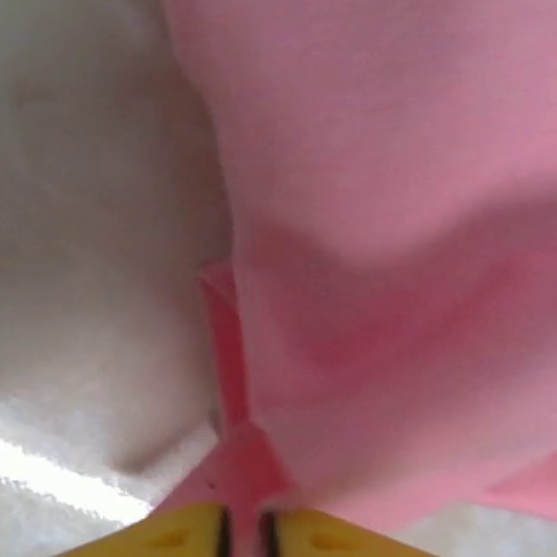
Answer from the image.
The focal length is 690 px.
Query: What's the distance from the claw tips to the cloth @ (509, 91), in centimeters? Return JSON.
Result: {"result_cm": 8.7}
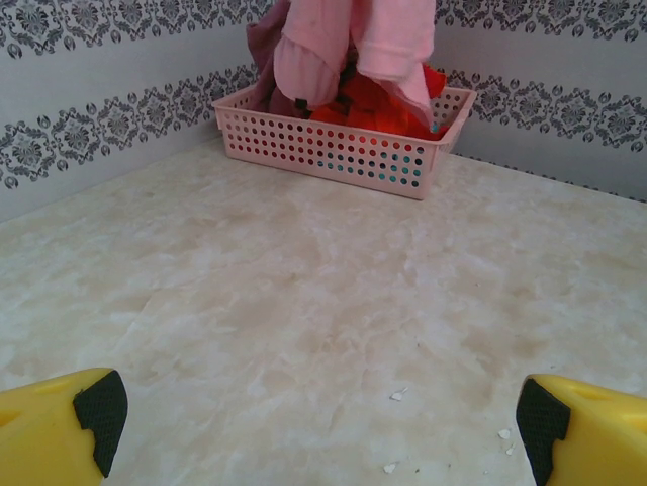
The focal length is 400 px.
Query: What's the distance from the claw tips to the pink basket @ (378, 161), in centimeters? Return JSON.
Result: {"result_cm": 43.9}
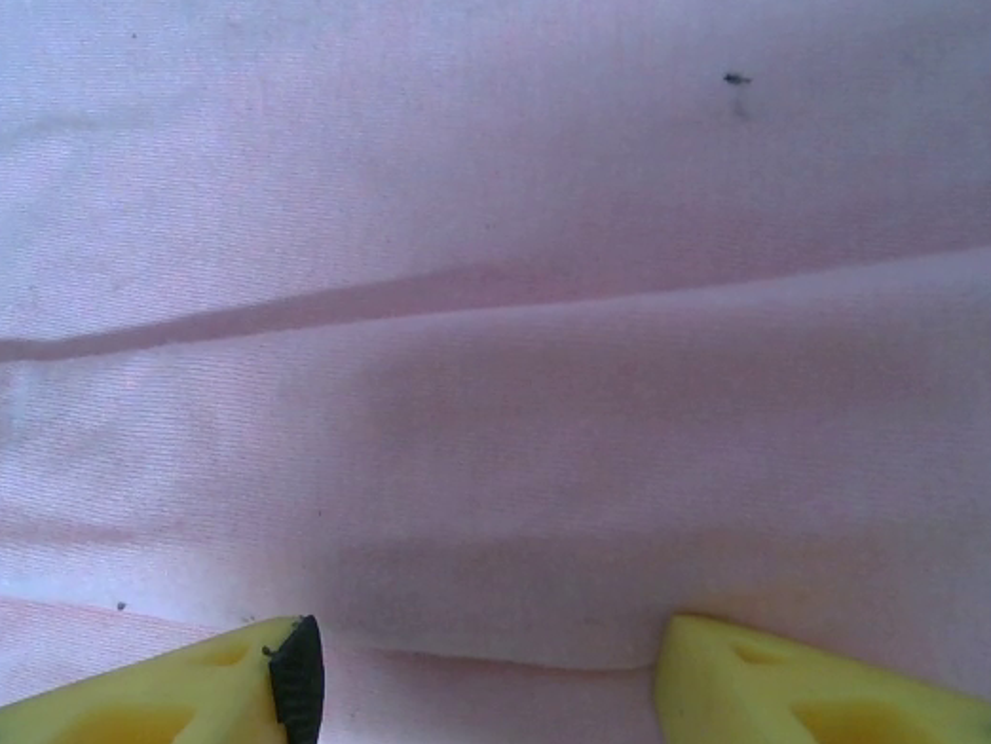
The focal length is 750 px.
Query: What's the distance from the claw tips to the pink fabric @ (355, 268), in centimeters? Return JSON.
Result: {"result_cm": 5.7}
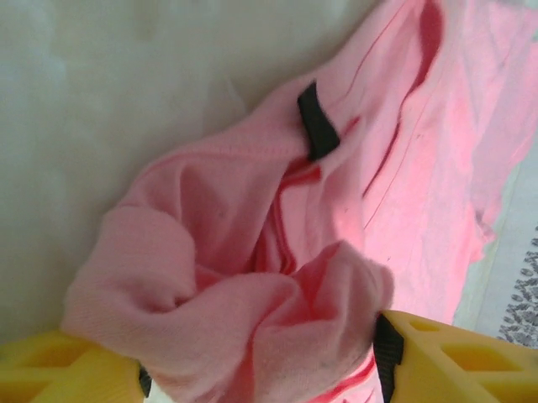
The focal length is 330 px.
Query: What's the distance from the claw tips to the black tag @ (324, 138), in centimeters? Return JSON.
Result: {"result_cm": 6.0}
